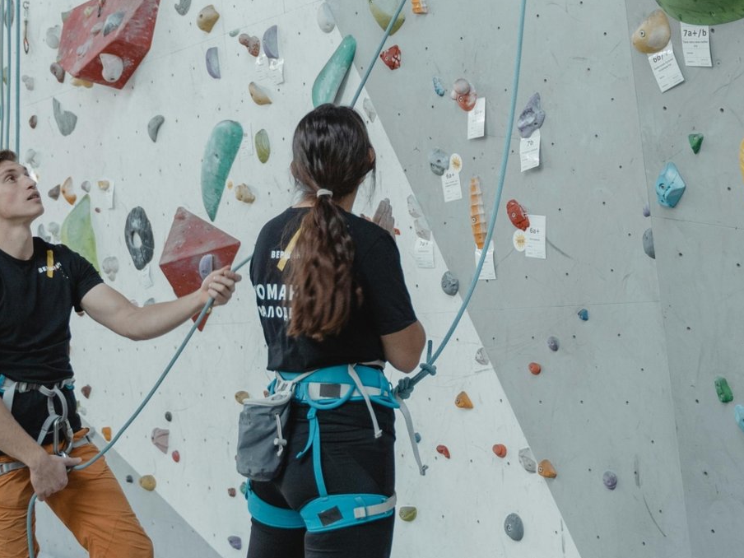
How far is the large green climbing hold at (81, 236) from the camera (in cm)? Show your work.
Edges: (85, 193), (97, 269)
Physical size ~ 25.1 cm
Apparent size = sqrt((97 - 85)**2 + (269 - 193)**2) = 77 px
Focal length ~ 1420 px
Depth = focal length * physical size / apparent size = 1420 * 25.1 / 77 = 462.9 cm
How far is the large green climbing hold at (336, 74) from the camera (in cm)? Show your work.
Edges: (354, 37), (313, 105)
Physical size ~ 19.3 cm
Apparent size = sqrt((354 - 313)**2 + (105 - 37)**2) = 79 px
Depth = focal length * physical size / apparent size = 1420 * 19.3 / 79 = 346.9 cm
